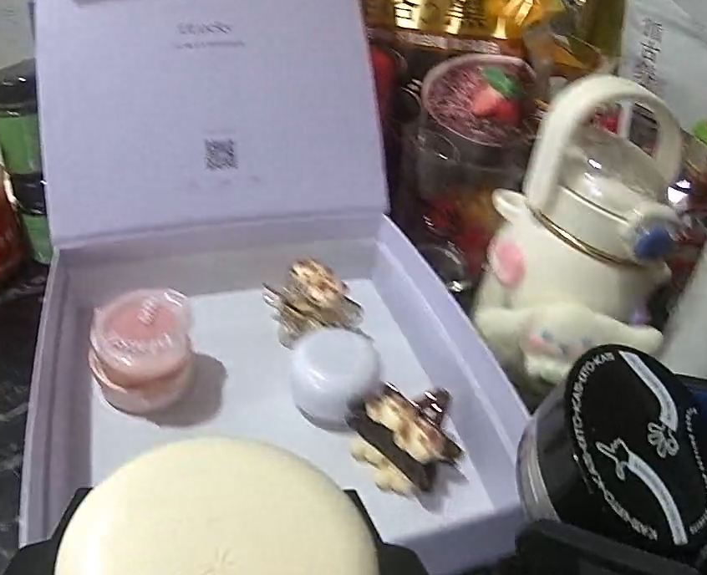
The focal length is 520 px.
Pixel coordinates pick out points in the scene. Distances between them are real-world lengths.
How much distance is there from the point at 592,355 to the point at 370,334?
20.8 centimetres

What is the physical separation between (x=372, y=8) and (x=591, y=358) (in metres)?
0.356

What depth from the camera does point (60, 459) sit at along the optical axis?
0.204 m

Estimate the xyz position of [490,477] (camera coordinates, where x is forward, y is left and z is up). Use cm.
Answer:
(25.2, -7.6, -9.5)

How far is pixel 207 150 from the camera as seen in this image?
30.9cm

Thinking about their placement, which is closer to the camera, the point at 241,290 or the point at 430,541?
the point at 430,541

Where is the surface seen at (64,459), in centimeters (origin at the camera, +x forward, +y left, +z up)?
(21.0, 13.8, -8.2)

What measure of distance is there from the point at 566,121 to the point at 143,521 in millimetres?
233

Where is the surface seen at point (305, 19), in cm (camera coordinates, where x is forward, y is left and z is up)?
(32.4, 2.2, 18.7)

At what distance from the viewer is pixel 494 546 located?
0.692 ft

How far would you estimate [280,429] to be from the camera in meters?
0.267

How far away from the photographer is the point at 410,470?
23.6 cm

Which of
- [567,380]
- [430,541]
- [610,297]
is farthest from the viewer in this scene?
[610,297]

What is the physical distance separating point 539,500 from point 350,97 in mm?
289

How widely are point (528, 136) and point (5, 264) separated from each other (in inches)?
16.81

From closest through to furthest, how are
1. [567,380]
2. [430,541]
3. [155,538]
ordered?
1. [155,538]
2. [567,380]
3. [430,541]

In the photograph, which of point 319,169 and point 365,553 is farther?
point 319,169

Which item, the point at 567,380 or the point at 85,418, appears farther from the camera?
the point at 85,418

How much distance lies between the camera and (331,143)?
0.337m

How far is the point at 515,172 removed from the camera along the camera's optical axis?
0.419 meters

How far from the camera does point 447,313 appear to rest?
0.969ft

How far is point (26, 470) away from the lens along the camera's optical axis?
160 millimetres

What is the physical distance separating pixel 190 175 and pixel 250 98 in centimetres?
6.6
